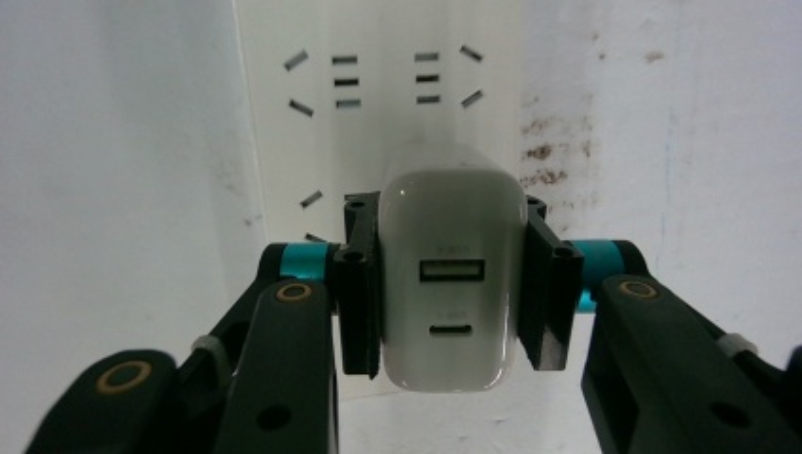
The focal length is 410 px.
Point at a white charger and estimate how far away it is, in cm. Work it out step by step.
Position in the image: (453, 201)
Endpoints: (384, 267), (521, 267)
Size in the image = 521 - 384 = 137 px
Physical size ≈ 3.0 cm
Distance from the camera = focal length · physical size / size in the image = 410 · 3.0 / 137 = 9.0 cm
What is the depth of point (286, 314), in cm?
6.8
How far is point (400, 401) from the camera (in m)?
0.19
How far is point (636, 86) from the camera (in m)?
0.17
